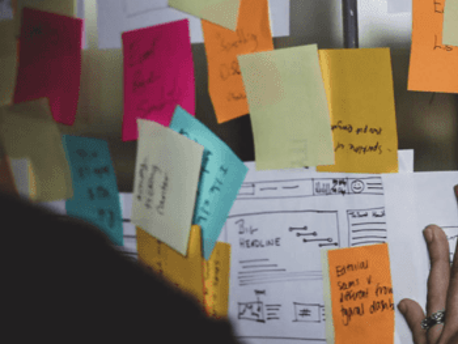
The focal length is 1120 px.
**Question:** what is distance of the blue sticky note at pixel <211, 178> to the camera
In cm, please. A rough figure will do. Leave out the unit.
**Answer:** 72

**Question:** Find the distance between the orange sticky note at pixel <439, 55> and the camera. In cm, please. A rough figure will do. Leave out the unit.
**Answer:** 63

**Question:** As seen in the photo, which lies farther from the camera: point <355, 202> or point <8, 238>?
**Answer:** point <355, 202>

**Question:** Depth reading at point <30, 58>? In cm, please. A rough figure will do. Leave out the unit.
**Answer:** 82

**Question:** Find the depth of the pink sticky note at pixel <157, 75>. In cm, please. A rough figure will do. Leave out the unit.
**Answer:** 74

**Question:** Kindly provide the distance between the blue sticky note at pixel <211, 178> and the pink sticky note at pixel <157, 75>. In cm, please. A rough figure will do. Leave out the unit.
**Answer:** 8

**Question:** Work out how far point <281, 136> is from the camera's viewpoint. In cm, please. A rough figure will do. Leave out the unit.
**Answer:** 69

**Question:** How far do you reckon point <281, 136> is from the orange sticky note at pixel <439, 55>? In cm, please. A rough figure will do. Leave out the unit.
**Answer:** 11

